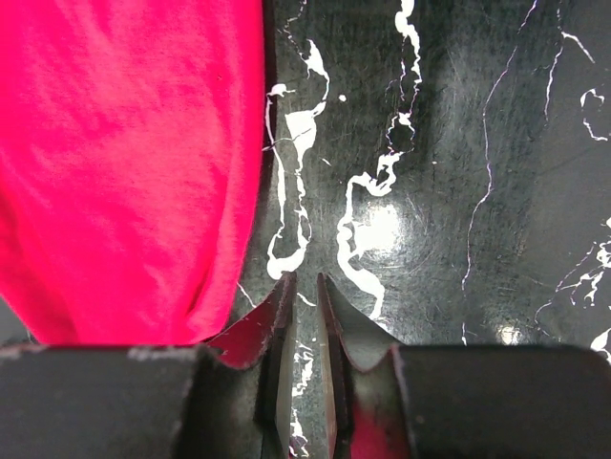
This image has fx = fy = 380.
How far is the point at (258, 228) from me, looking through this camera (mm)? about 199 millimeters
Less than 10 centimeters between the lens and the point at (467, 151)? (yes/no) no
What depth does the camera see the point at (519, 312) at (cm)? about 19.7 centimeters
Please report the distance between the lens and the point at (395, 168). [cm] about 17.3 centimeters
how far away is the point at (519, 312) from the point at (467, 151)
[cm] about 9.4 centimeters
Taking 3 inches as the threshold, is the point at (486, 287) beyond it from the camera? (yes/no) yes
